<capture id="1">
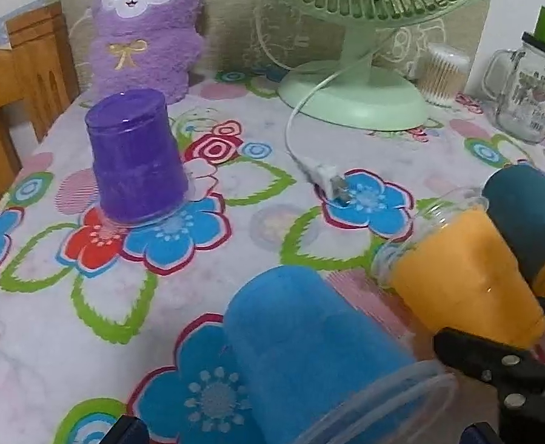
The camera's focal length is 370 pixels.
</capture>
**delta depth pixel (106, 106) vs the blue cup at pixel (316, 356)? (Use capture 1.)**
0.108m

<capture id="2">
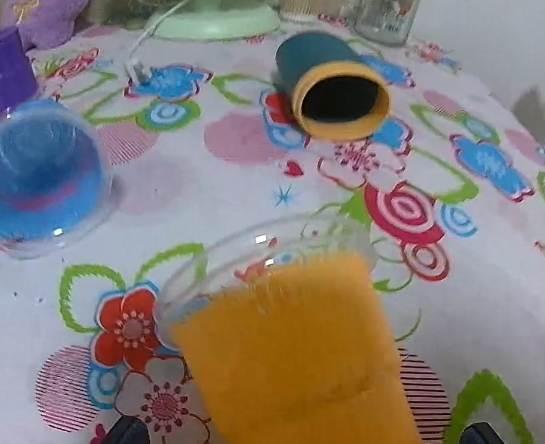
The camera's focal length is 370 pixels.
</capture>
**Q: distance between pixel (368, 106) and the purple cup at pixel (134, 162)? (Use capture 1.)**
0.245m

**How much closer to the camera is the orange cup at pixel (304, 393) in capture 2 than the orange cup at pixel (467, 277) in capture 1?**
0.069m

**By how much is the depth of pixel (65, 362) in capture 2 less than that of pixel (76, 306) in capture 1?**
0.064m

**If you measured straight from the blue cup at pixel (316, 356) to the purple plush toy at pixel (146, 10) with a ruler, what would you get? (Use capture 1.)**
0.384m

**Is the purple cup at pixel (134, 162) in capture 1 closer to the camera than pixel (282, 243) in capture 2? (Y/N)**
N

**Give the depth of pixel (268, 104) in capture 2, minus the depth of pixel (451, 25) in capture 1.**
-0.148m

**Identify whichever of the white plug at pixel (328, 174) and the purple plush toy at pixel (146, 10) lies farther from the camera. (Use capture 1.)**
the purple plush toy

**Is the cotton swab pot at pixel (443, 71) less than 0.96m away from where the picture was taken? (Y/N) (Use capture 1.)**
Y

